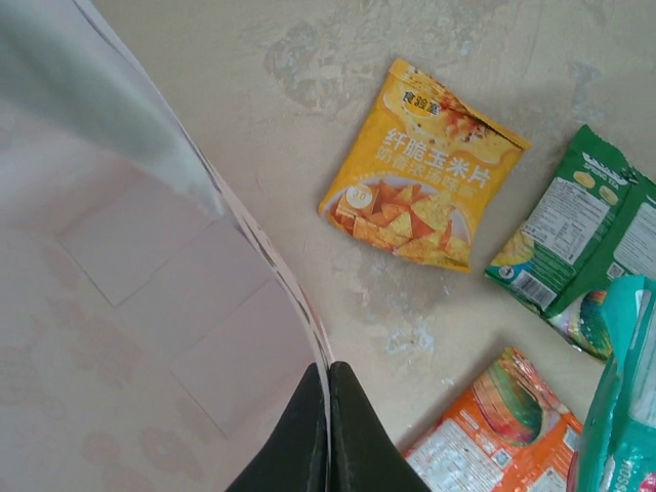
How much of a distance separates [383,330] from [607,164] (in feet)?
0.779

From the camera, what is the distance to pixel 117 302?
1.018 feet

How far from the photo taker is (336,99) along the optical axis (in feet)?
1.115

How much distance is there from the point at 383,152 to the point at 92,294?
0.253 m

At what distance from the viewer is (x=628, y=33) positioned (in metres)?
0.368

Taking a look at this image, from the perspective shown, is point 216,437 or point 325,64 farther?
point 325,64

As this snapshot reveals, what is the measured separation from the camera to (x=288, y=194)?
33.2cm

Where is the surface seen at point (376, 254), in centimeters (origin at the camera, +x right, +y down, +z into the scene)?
(4.4, 0.9, 33.6)

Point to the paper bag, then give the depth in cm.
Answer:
(154, 286), 31.5 cm

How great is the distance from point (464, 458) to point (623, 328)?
18.9 centimetres

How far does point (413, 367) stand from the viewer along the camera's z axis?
333mm

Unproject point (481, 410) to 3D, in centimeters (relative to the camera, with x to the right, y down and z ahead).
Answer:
(12.5, 13.3, 31.5)

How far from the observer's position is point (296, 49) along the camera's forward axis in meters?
0.339

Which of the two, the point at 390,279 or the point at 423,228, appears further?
the point at 390,279

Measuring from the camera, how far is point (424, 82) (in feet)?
1.090

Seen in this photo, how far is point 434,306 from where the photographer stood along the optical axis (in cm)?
33.8

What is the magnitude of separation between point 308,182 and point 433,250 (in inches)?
4.56
